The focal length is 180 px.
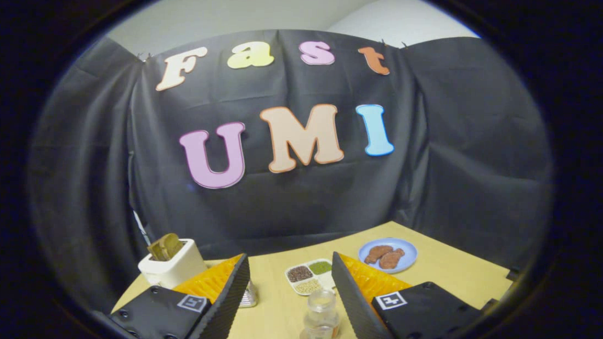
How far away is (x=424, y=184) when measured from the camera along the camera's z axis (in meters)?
0.917

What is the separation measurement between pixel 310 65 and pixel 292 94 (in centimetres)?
25.2

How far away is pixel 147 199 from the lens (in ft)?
1.920

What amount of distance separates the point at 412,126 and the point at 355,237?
0.825m

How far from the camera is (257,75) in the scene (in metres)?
0.726

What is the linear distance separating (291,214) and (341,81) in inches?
31.52

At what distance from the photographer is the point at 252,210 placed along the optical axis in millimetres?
694

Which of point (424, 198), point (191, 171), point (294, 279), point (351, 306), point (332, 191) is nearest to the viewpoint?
point (351, 306)

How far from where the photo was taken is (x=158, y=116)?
0.607m

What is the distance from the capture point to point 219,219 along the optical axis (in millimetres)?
668

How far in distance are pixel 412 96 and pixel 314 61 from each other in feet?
2.194

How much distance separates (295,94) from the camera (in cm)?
75.7

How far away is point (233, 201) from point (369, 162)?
0.646 meters

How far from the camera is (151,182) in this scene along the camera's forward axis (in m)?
0.595

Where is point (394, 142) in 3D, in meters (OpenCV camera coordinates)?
(0.501, -0.176, 0.879)

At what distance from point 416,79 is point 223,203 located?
1.527 meters

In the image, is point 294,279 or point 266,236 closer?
point 294,279

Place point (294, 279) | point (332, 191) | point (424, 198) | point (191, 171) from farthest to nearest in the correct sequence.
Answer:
point (424, 198) → point (332, 191) → point (191, 171) → point (294, 279)

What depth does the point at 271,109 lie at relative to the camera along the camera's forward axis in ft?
2.354

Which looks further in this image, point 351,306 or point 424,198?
point 424,198

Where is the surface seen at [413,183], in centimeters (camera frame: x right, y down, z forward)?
(65.7, 7.6, 90.9)

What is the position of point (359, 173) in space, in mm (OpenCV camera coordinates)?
(269, 15, 803)

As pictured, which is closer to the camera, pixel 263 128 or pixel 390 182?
pixel 263 128
